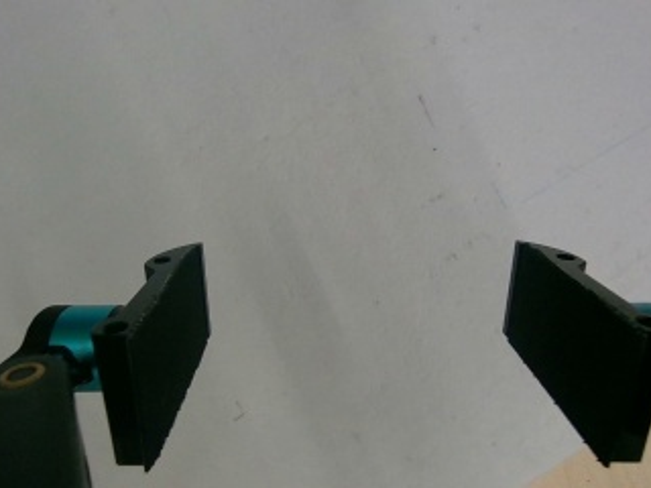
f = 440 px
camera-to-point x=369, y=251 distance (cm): 19.9
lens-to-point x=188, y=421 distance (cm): 18.7
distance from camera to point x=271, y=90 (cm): 18.9
